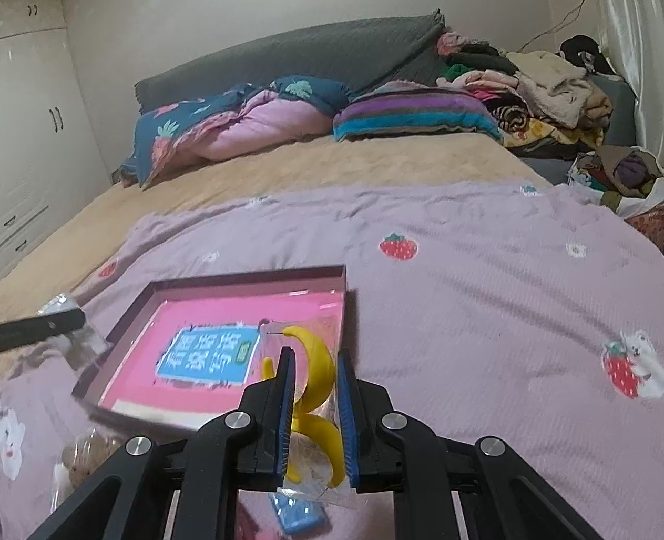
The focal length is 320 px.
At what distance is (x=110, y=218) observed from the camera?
3.295 feet

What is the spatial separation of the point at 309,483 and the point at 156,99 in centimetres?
251.9

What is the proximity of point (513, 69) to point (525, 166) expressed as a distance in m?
1.093

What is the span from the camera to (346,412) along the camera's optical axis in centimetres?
8.5

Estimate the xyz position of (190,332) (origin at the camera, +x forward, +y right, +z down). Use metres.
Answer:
(0.388, -0.184, 0.081)

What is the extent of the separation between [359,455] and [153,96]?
2.567 meters

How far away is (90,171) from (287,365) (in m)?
3.106

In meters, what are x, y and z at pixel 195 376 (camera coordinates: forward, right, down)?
(0.323, -0.151, 0.118)

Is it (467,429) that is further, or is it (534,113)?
(534,113)

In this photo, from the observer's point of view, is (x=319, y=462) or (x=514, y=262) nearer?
(x=319, y=462)

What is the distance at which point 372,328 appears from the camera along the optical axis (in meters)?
0.345

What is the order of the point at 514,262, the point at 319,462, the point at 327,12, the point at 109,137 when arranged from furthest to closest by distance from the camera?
the point at 109,137
the point at 327,12
the point at 514,262
the point at 319,462

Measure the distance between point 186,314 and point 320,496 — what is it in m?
0.371

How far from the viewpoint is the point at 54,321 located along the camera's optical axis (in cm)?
18.2

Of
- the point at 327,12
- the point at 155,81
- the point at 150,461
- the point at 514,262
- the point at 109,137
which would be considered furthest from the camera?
the point at 109,137

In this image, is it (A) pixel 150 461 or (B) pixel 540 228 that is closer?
(A) pixel 150 461

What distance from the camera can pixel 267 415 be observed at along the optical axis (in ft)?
0.256

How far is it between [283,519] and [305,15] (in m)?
2.400

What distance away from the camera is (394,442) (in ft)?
0.226

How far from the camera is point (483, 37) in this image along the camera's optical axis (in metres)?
1.511

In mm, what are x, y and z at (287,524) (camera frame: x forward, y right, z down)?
(171, -28, 175)

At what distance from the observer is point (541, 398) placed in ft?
0.755

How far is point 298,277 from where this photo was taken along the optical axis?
16.20 inches
